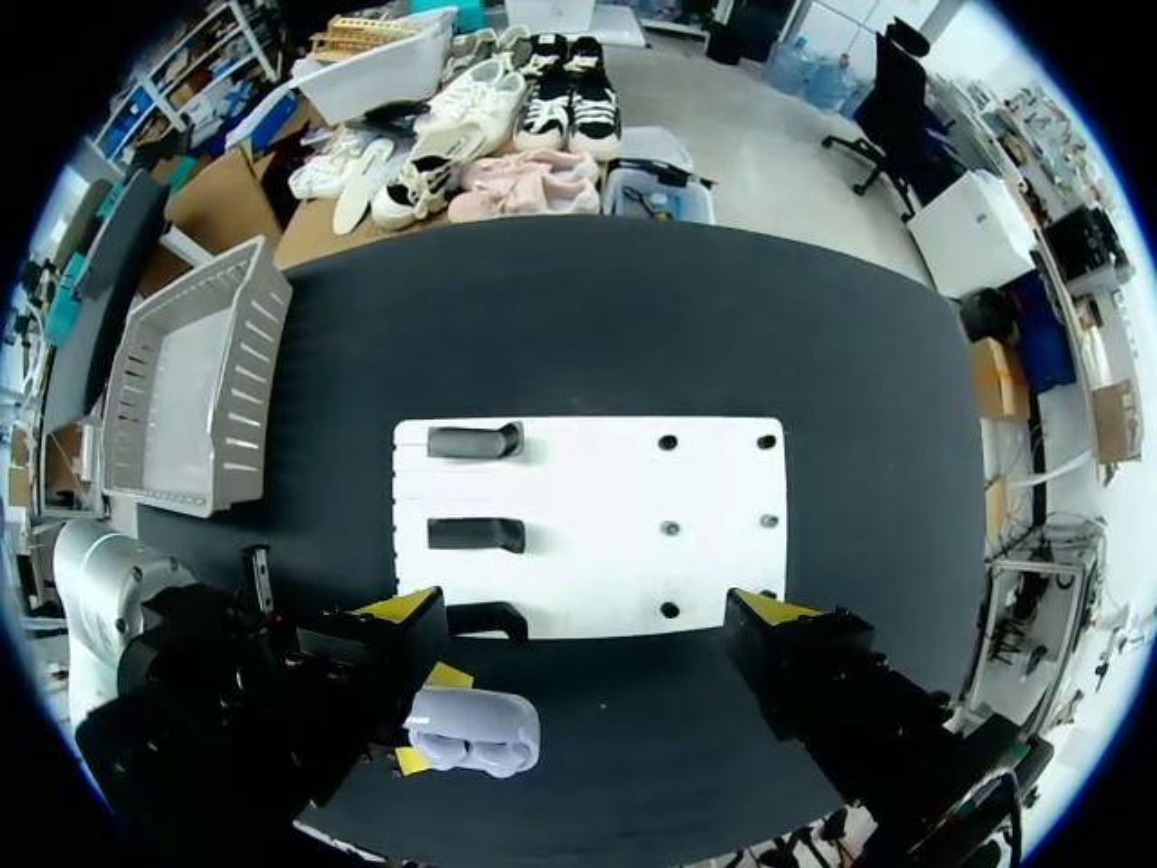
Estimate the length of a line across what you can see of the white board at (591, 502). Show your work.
True size ≈ 15.8 cm
Opposite edges: (591, 418), (591, 637)
Apparent size = 637 - 418 = 219 px
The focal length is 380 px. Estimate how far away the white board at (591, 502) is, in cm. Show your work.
Depth = focal length * true size / apparent size = 380 * 15.8 / 219 = 27.4 cm
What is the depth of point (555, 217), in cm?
29.5
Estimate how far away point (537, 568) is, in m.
0.26
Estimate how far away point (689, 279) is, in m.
0.29
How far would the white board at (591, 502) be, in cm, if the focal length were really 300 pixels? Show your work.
Depth = focal length * true size / apparent size = 300 * 15.8 / 219 = 21.6 cm
